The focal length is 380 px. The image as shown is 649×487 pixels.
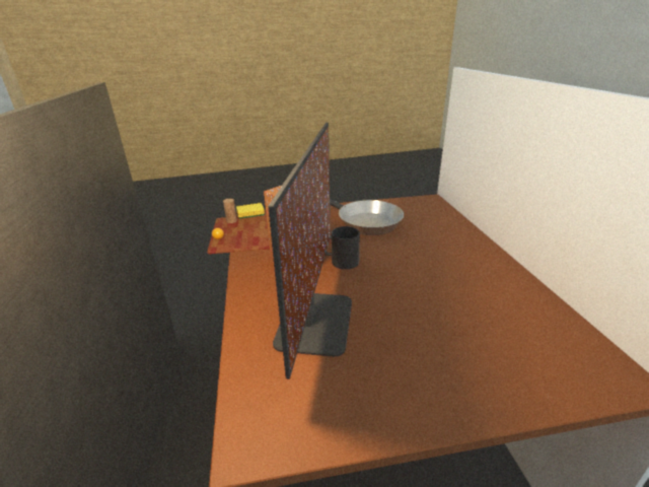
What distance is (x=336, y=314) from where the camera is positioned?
3.162ft

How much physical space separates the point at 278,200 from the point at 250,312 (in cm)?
53.3

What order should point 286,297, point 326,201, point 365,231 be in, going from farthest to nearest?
point 365,231, point 326,201, point 286,297

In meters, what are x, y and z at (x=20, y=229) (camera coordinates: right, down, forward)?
(-0.607, -0.027, 0.761)

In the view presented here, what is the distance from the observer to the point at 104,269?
1.122 metres

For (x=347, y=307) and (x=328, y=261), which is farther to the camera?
(x=328, y=261)

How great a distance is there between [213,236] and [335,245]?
1.511 ft

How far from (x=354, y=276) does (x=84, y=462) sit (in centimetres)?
81.4

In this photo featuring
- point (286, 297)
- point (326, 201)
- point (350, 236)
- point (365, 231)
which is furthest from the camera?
point (365, 231)

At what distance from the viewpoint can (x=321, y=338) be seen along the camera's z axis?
2.915ft

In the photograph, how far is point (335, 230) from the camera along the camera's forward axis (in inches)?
46.23

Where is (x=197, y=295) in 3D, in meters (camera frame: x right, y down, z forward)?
(-0.724, 0.297, 2.165)

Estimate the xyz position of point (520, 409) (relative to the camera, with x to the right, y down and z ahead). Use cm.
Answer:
(37.3, 31.5, 72.3)

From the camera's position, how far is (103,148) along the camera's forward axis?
1203 millimetres

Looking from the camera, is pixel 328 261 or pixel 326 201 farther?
pixel 328 261

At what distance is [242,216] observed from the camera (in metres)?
1.487

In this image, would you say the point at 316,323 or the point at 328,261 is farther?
the point at 328,261

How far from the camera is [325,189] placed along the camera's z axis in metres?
0.969

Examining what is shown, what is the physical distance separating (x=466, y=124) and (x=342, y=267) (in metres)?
0.725

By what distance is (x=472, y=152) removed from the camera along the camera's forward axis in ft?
4.507

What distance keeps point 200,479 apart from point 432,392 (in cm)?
94.6

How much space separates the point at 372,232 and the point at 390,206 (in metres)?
0.199

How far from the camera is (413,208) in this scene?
154.7cm
